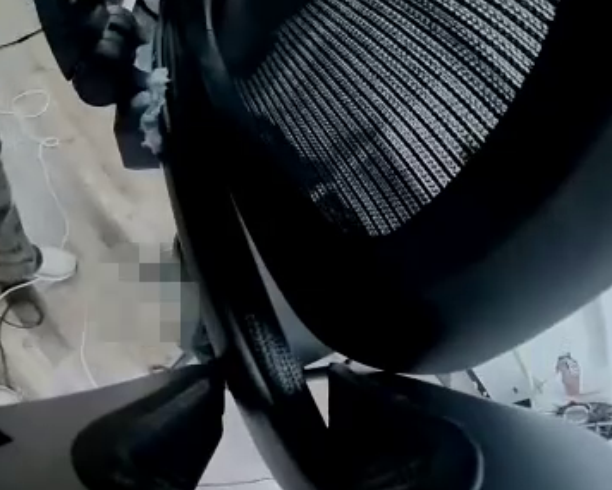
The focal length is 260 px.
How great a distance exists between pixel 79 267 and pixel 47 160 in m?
0.521

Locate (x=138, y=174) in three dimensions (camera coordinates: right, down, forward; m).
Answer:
(-0.789, -0.334, 1.047)

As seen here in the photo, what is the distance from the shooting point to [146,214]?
1001 millimetres

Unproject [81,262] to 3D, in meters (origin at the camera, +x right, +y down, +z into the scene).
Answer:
(-0.799, 0.071, 0.729)

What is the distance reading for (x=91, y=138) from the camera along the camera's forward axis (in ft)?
3.074

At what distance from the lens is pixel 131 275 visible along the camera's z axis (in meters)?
0.848

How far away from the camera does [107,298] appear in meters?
0.752

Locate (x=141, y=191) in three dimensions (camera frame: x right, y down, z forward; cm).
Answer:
(-74.7, -24.3, 102.7)

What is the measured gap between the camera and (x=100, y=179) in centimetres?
90.1

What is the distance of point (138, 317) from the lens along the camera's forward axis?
0.806m

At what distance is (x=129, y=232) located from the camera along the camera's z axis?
35.82 inches

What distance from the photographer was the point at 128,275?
84.0 centimetres

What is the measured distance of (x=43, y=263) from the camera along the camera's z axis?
611mm
